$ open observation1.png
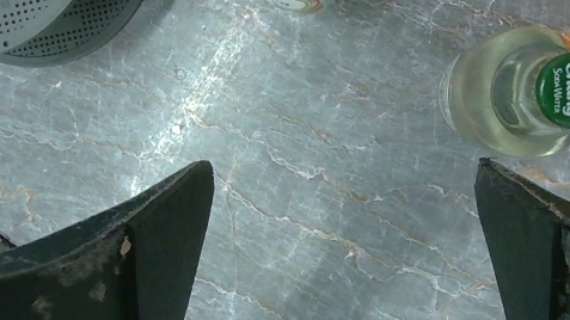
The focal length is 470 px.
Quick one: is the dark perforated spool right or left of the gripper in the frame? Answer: Left
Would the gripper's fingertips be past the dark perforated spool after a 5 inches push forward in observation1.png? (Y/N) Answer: N
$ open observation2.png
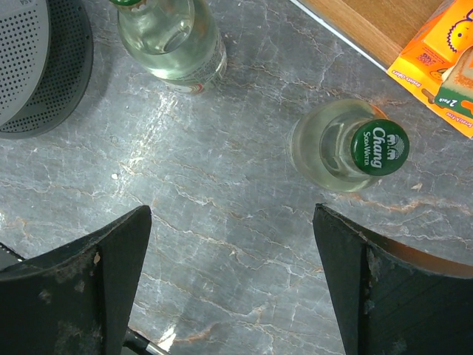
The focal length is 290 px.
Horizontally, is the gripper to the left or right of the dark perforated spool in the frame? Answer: Right
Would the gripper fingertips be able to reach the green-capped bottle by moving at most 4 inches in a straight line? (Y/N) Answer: Y
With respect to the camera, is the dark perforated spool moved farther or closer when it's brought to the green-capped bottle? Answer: Closer
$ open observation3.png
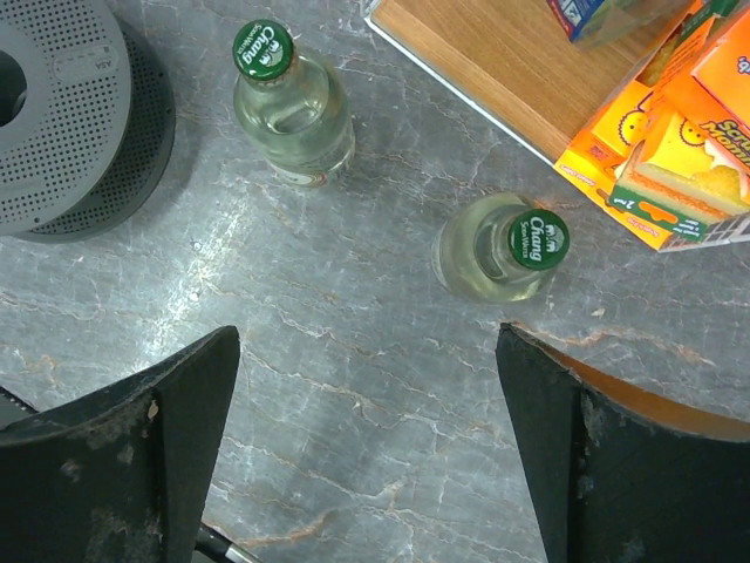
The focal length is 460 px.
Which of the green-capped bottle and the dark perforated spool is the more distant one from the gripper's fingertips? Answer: The dark perforated spool
